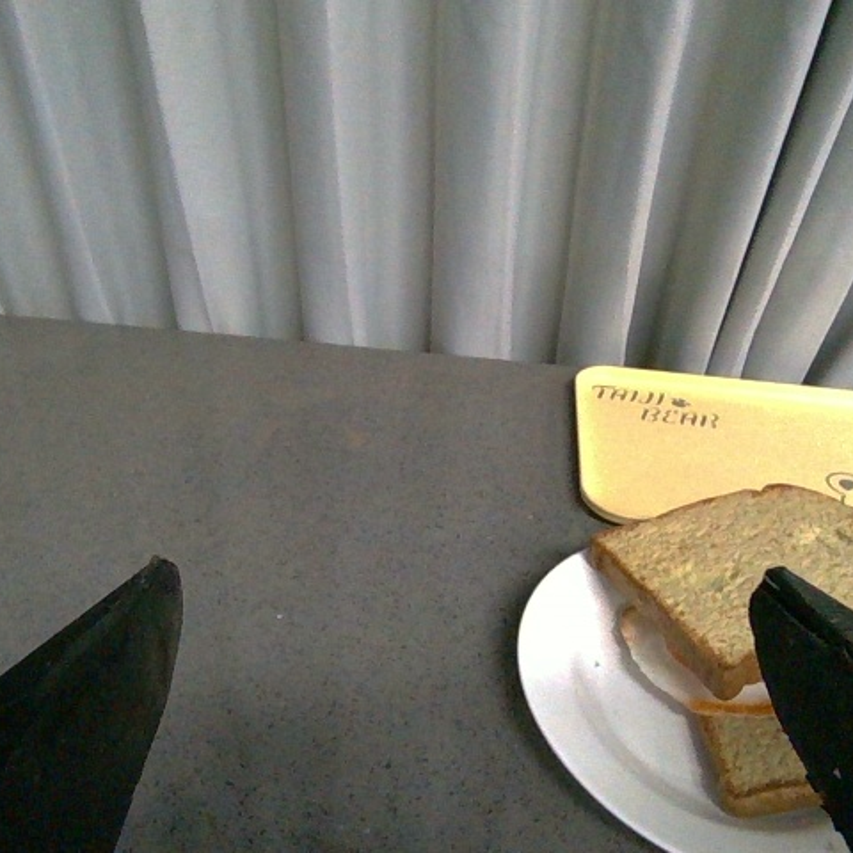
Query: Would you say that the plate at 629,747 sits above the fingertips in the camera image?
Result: No.
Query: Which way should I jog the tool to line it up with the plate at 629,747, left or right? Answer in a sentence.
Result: For alignment with the plate at 629,747, the direction of travel is right.
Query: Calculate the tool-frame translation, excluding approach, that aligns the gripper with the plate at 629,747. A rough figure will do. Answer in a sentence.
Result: Aligning the claw with the plate at 629,747 in the tool frame takes 0.10 m right and 0.23 m down.
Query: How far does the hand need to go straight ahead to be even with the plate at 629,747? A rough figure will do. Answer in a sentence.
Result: For the fingertips to be even with the plate at 629,747, the arm must advance 0.14 m.
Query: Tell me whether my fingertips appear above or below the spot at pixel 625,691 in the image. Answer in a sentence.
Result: The fingertips appear above the spot at pixel 625,691 in the image.
